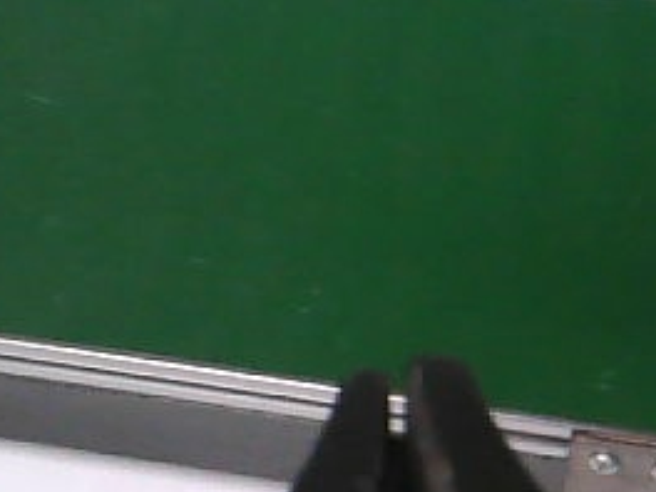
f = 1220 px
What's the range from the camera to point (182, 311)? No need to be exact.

0.33 metres.

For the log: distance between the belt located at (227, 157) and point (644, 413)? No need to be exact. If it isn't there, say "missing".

0.14 metres.

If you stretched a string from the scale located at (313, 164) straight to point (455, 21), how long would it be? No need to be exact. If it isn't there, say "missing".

missing

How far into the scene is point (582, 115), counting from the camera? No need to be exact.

0.36 metres.

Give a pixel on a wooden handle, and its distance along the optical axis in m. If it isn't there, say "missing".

missing

